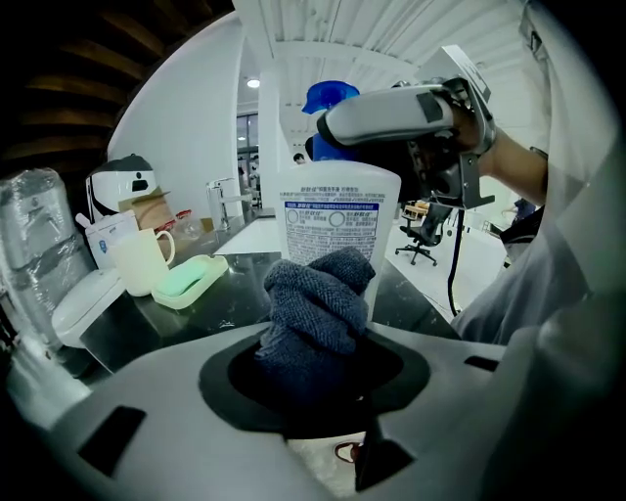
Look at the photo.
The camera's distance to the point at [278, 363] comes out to 2.4 inches.
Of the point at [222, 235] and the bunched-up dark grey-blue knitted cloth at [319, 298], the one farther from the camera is the point at [222, 235].
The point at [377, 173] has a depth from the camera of 3.0 inches.
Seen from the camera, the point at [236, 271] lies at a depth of 9.2 inches.
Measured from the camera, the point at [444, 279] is 59.3 inches away.
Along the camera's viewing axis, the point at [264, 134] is 60.4 inches out.
